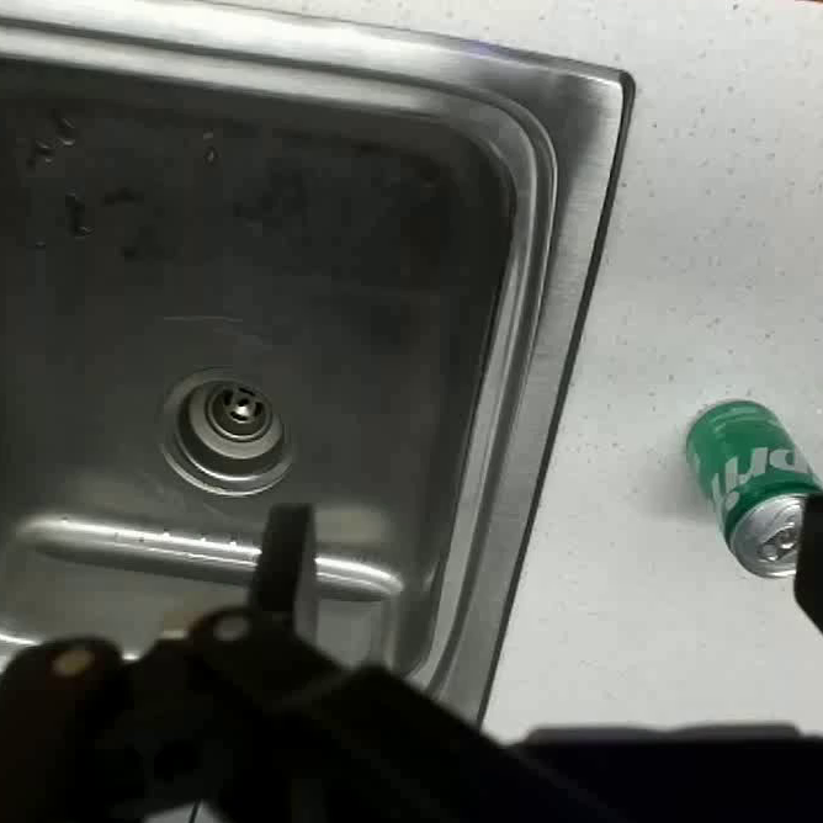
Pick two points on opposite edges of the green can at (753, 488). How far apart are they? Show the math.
Actual size ≈ 5.4 cm
Endpoints: (712, 509), (807, 462)
Size in pixels = √((807 - 712)² + (509 - 462)²) = 106 px
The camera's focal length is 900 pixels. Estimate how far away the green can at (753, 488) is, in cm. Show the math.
Distance = focal length × actual size / size in pixels = 900 × 5.4 / 106 = 45.8 cm
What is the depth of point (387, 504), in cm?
73.3
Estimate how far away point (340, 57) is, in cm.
45.5
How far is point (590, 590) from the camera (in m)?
0.615
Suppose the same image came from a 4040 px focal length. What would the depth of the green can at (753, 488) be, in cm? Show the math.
Distance = focal length × actual size / size in pixels = 4040 × 5.4 / 106 = 205.8 cm
